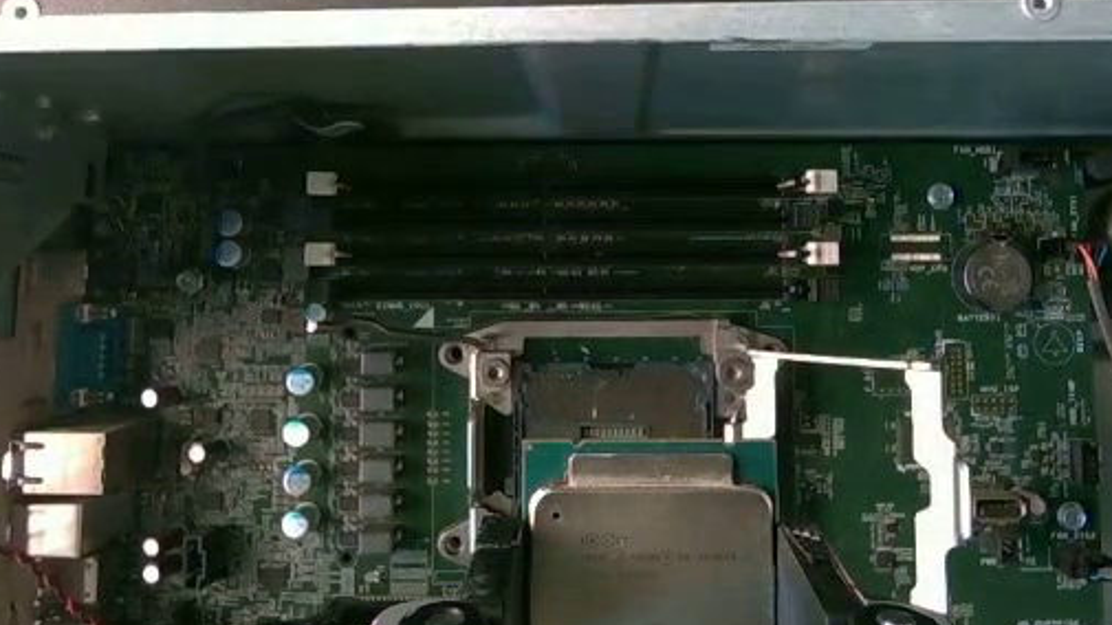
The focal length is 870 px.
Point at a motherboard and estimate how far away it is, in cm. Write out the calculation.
Location: (382, 348)
Edge pixels: (157, 431), (1093, 431)
Apparent span = 1093 - 157 = 936 px
Physical span ~ 28.0 cm
Depth = focal length * physical span / apparent span = 870 * 28.0 / 936 = 26.0 cm
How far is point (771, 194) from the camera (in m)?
0.259
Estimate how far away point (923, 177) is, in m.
0.263
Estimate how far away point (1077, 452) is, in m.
0.252
